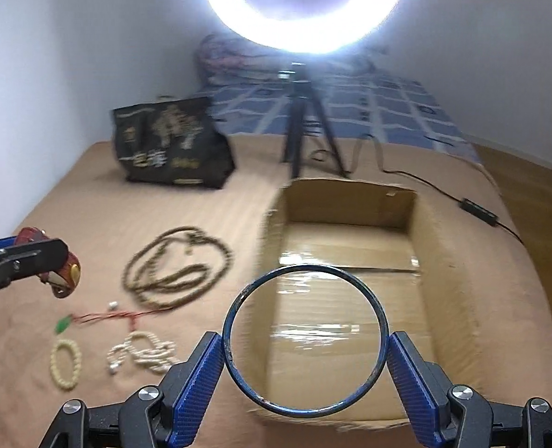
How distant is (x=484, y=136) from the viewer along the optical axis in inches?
52.97

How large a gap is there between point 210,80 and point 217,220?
978 millimetres

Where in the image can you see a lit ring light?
(307, 3)

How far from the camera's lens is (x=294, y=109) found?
14.77 inches

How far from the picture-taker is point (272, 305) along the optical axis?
10.24 inches

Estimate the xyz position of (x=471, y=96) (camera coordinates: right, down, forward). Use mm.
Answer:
(1072, -773, 1234)

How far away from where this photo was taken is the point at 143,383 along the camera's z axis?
217 millimetres

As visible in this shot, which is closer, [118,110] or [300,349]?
[300,349]

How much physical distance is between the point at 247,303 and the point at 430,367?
14.9cm

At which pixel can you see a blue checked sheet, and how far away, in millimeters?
[381,110], 790 millimeters

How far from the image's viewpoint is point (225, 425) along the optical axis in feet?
0.617

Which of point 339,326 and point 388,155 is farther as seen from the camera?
point 388,155

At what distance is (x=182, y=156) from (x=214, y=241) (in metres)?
0.172

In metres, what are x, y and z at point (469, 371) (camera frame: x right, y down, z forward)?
(0.141, 0.105, 0.153)

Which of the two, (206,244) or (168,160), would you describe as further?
(168,160)

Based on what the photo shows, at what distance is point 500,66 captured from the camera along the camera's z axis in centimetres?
103.8

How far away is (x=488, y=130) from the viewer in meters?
1.313

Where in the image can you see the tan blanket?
(498,324)

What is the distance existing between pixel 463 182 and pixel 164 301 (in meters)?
0.519

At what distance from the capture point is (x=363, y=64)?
0.949m

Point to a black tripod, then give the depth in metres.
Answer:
(297, 122), 0.380 metres

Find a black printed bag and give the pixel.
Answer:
(172, 147)
